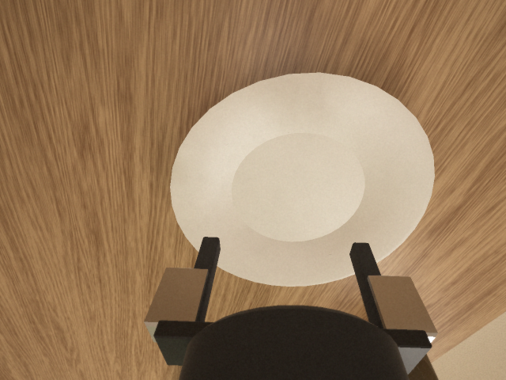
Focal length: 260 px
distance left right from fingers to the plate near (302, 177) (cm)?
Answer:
Right 1.1 centimetres
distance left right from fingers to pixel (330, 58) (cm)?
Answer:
Right 1.9 centimetres
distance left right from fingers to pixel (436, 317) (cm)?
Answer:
Right 15.5 centimetres
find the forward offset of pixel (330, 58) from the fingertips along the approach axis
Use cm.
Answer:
4.3 centimetres
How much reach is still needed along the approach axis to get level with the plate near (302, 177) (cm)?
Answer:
3.8 centimetres
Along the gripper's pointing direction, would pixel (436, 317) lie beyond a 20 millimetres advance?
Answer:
Yes
